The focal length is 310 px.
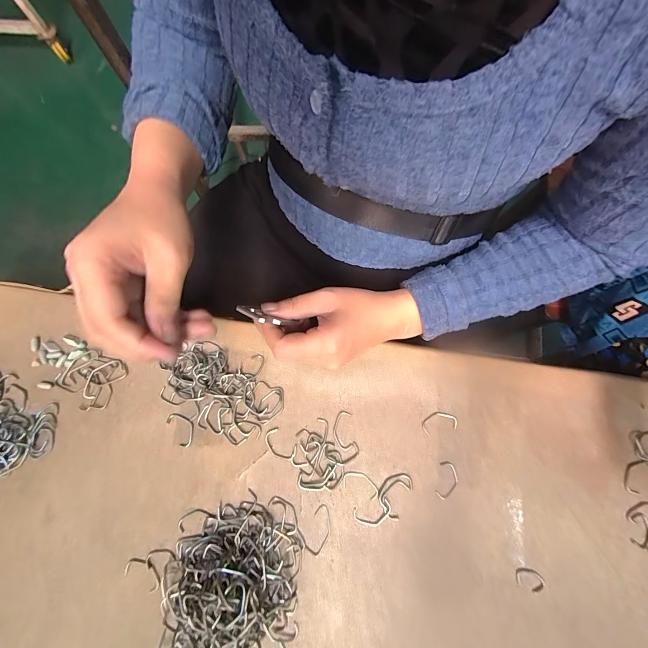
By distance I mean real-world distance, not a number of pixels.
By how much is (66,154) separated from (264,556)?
6.224 ft

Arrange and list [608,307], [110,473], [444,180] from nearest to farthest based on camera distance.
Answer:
[444,180]
[110,473]
[608,307]

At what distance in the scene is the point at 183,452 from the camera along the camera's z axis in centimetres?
29.1

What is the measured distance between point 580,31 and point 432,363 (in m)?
0.236

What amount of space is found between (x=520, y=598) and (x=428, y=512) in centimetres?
9.7

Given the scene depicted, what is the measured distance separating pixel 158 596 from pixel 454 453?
0.282 m

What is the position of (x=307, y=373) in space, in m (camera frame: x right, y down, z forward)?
(-0.016, 0.048, 0.304)

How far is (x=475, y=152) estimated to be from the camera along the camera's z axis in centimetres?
15.8

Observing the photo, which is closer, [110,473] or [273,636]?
[273,636]

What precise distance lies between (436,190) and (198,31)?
0.800 feet

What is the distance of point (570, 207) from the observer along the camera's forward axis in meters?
0.232

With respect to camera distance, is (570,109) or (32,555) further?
(32,555)

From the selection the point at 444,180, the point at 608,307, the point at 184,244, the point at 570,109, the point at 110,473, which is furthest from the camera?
the point at 608,307

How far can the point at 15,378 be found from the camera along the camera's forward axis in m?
0.307

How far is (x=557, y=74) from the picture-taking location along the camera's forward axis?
12.6 cm

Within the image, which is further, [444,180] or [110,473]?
[110,473]

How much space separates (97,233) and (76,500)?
10.14 inches

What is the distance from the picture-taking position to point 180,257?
0.197 m

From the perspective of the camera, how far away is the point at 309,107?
0.172m

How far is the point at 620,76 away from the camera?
0.410ft

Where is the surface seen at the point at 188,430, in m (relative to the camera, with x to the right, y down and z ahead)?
(-0.127, 0.100, 0.294)

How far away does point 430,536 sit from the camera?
10.68 inches

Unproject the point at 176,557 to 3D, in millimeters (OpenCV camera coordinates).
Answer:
(-127, 201, 269)
